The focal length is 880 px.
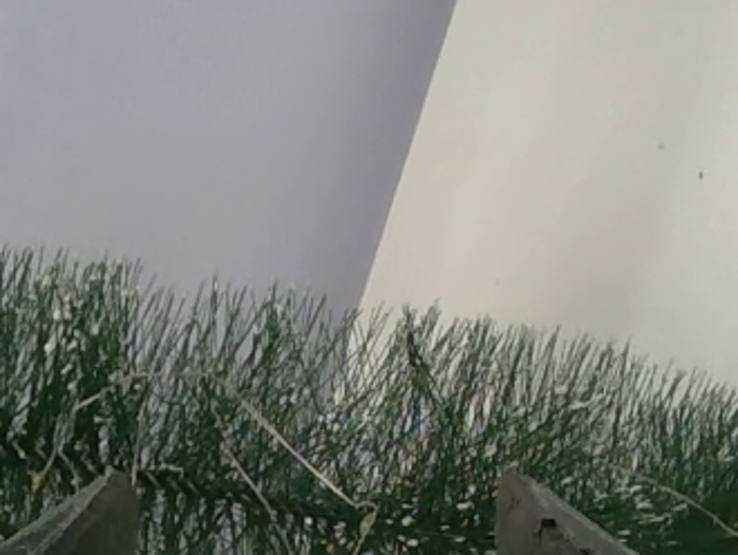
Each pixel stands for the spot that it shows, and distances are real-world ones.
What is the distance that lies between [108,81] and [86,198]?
8.3 centimetres

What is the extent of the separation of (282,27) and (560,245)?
1.039ft

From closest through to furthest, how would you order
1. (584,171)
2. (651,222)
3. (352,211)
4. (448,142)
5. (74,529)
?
(74,529)
(651,222)
(584,171)
(448,142)
(352,211)

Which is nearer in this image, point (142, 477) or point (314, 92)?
point (142, 477)

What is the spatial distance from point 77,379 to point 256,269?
0.50 meters

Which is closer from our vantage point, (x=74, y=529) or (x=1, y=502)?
(x=74, y=529)

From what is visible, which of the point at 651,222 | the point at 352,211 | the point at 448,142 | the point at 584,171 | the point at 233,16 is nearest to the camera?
the point at 651,222

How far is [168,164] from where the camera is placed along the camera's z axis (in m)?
0.65

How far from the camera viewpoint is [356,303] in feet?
2.40

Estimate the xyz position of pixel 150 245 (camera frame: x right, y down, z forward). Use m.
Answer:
(-0.161, -0.023, 0.647)

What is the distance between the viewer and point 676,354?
1.310 feet

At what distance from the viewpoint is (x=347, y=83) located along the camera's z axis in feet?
2.37

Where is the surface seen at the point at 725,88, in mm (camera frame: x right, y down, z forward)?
(170, -89, 433)

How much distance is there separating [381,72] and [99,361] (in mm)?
583

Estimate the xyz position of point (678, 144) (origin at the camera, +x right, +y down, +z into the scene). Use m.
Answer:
(0.152, -0.065, 0.446)

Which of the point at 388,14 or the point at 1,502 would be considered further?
the point at 388,14

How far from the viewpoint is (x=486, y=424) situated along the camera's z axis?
0.20 meters

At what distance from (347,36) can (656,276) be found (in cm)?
38.4

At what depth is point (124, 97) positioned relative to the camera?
0.64 m

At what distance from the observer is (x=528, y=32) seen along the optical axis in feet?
1.93

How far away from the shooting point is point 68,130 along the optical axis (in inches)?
24.24

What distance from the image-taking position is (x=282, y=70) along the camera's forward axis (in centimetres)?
69.5

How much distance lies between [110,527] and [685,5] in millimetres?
442
